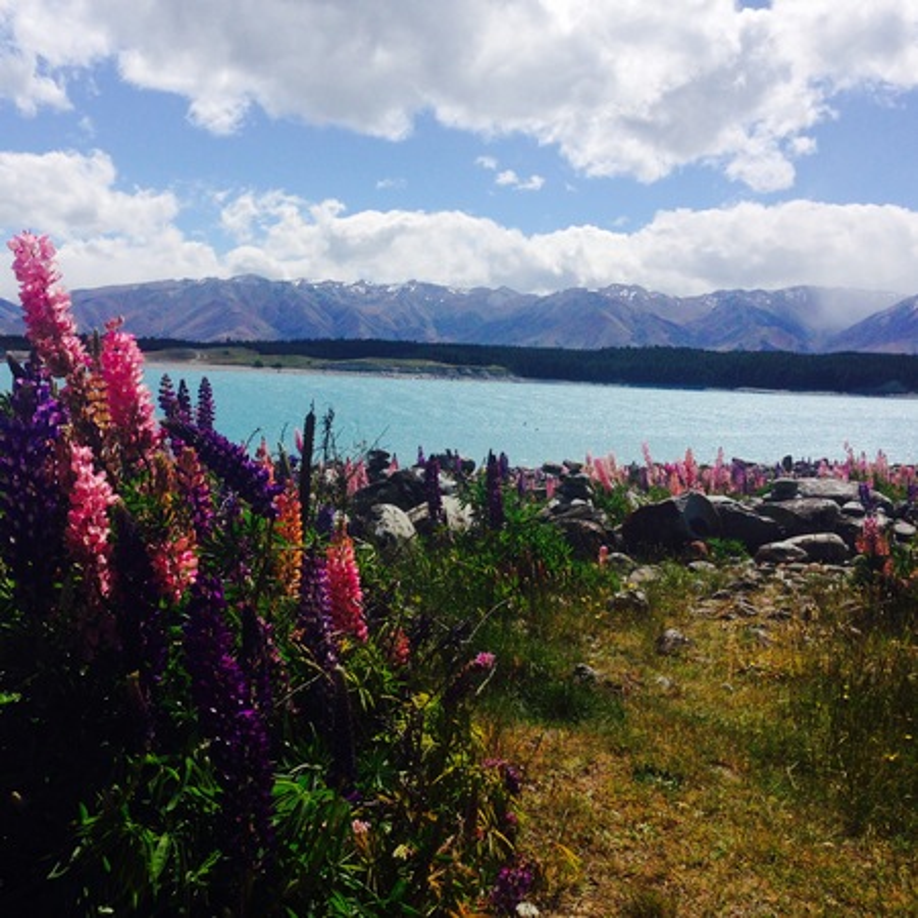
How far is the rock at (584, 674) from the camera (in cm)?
867.2
